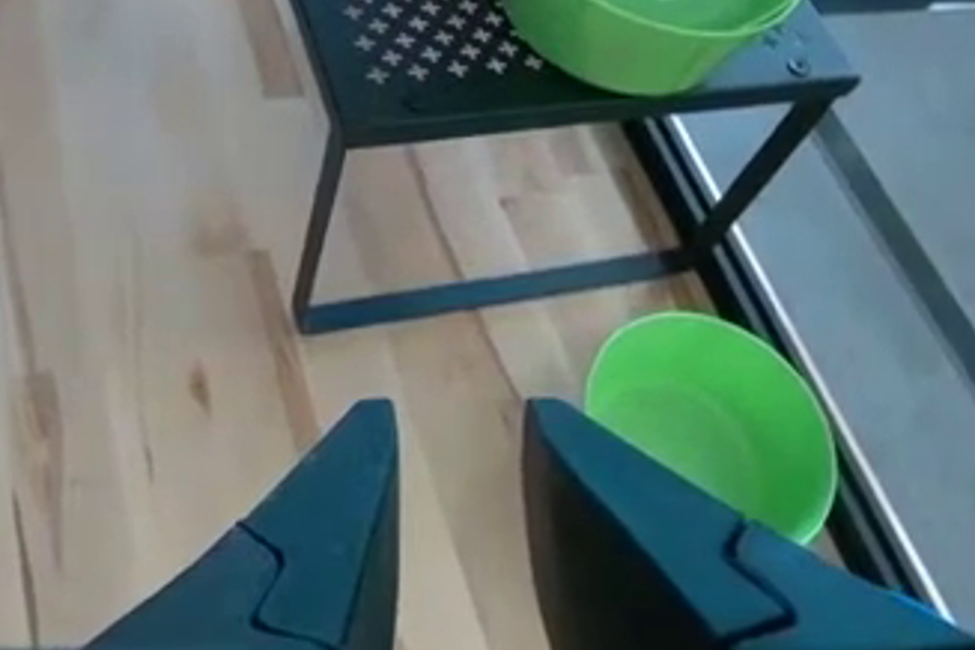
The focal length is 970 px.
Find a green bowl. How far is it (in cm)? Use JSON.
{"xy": [696, 392], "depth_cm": 48.0}
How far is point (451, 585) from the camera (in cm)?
41.4
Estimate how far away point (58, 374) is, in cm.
42.7
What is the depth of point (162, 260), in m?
0.469
